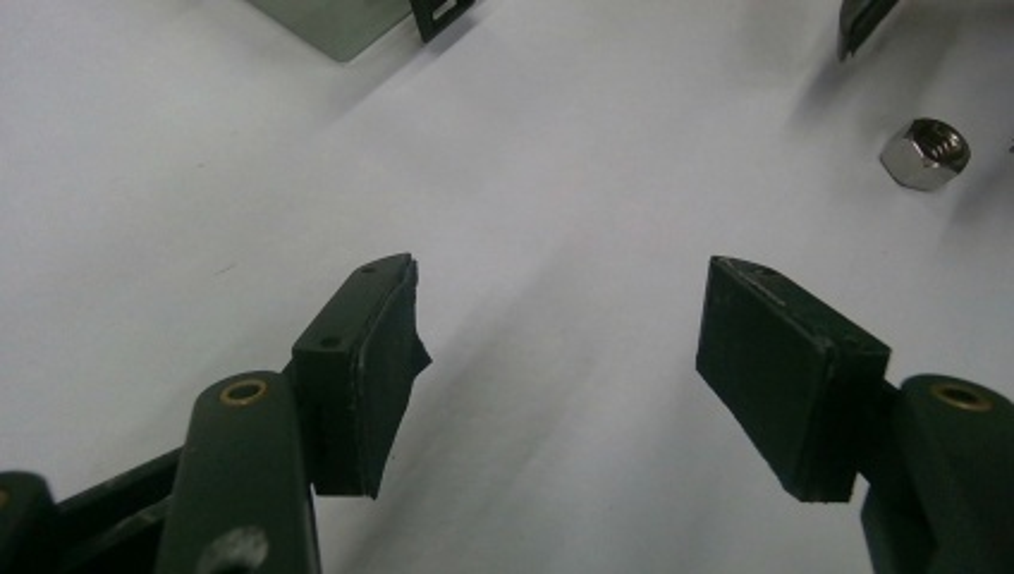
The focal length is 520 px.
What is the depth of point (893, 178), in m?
0.18
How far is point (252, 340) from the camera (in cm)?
13.0
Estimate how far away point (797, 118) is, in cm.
18.4
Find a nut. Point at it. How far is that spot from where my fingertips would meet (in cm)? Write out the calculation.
Where the fingertips would meet: at (553, 296), depth: about 11.2 cm
Nut: at (924, 151), depth: about 16.9 cm
Forward = object depth - fingertip depth = 16.9 - 11.2 = 5.7 cm
Right of the fingertips: about 12.7 cm
Down from the fingertips: about -4.6 cm
Straight-line distance = sqrt(forward^2 + right^2 + down^2) = sqrt(5.7^2 + 12.7^2 + (-4.6)^2) = 14.7 cm
